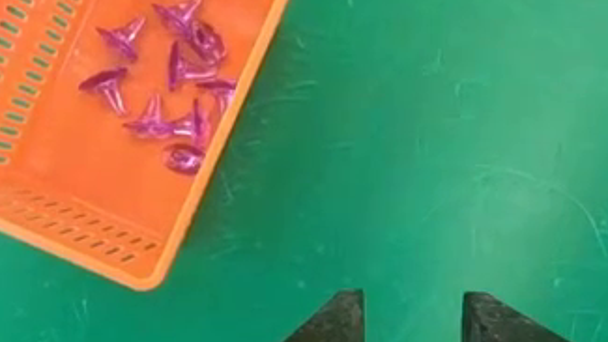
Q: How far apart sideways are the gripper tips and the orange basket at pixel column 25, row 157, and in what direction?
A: Left: 0.170 m
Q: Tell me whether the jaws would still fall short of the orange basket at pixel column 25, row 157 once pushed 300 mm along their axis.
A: No
